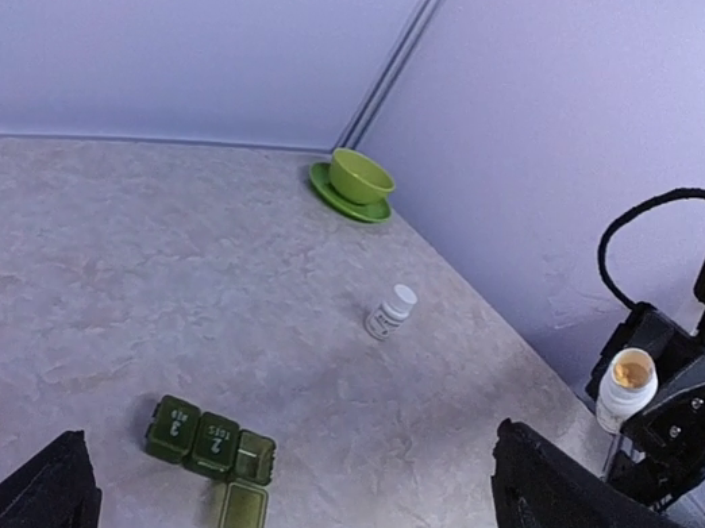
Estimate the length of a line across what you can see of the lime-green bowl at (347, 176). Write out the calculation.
Physical size: about 9.8 cm
Edge pixels: (331, 162), (385, 195)
Apparent size = sqrt((385 - 331)^2 + (195 - 162)^2) = 63 px
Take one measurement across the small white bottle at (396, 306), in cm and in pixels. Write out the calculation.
Physical size: about 6.6 cm
Edge pixels: (371, 335), (412, 290)
Apparent size = sqrt((412 - 371)^2 + (335 - 290)^2) = 61 px
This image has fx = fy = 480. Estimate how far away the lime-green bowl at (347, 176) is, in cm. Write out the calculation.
Depth = focal length * physical size / apparent size = 480 * 9.8 / 63 = 74.7 cm
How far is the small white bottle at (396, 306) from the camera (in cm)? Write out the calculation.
Depth = focal length * physical size / apparent size = 480 * 6.6 / 61 = 51.9 cm
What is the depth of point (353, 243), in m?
0.656
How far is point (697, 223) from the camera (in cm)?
53.2
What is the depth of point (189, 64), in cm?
62.3
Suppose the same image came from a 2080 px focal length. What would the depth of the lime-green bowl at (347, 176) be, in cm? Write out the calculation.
Depth = focal length * physical size / apparent size = 2080 * 9.8 / 63 = 323.6 cm
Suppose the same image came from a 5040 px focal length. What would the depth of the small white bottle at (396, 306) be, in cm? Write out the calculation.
Depth = focal length * physical size / apparent size = 5040 * 6.6 / 61 = 545.3 cm
